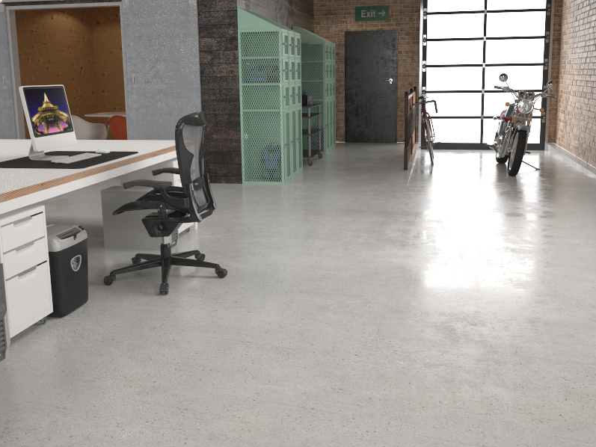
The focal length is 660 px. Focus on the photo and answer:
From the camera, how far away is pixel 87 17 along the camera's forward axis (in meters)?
13.1

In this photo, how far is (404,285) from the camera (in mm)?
4145

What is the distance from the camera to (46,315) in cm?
370

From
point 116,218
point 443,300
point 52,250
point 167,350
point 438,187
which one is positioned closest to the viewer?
point 167,350

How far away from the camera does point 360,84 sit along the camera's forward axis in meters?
12.4

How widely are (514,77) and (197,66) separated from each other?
6580 mm

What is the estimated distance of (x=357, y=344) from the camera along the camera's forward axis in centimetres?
328

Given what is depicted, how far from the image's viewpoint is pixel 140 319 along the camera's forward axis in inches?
144

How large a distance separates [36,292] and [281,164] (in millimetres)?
4747

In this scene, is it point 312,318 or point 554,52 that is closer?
point 312,318

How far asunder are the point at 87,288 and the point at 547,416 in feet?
8.52

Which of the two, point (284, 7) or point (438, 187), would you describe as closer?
point (438, 187)

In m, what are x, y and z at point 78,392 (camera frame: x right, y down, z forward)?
(-0.93, 0.71, 2.84)

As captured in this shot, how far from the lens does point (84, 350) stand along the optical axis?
325 centimetres

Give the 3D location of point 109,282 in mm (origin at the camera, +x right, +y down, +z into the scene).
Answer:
(-1197, 371, 4241)

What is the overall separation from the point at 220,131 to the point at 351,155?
3219 millimetres

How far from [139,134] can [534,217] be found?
15.7ft

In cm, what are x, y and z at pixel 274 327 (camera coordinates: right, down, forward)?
(-13, 54, 350)

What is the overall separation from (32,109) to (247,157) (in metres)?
4.24

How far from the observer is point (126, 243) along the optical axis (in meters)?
5.13

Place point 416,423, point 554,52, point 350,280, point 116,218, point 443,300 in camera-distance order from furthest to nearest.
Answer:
point 554,52 → point 116,218 → point 350,280 → point 443,300 → point 416,423

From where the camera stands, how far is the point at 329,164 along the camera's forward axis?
9723 mm

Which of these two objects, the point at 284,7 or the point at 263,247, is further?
the point at 284,7
